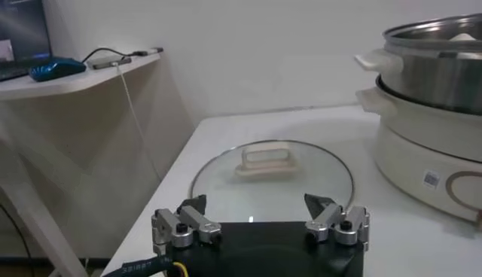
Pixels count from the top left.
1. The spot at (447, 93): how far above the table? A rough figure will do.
Its height is 0.16 m.
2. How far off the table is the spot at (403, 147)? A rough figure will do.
Its height is 0.08 m.
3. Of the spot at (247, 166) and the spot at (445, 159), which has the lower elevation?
It's the spot at (247, 166).
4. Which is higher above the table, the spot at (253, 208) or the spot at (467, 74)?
It's the spot at (467, 74).
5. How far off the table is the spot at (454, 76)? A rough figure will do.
It's 0.18 m up.
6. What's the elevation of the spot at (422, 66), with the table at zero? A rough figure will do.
It's 0.19 m up.
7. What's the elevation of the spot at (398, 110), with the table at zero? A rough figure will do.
Its height is 0.13 m.
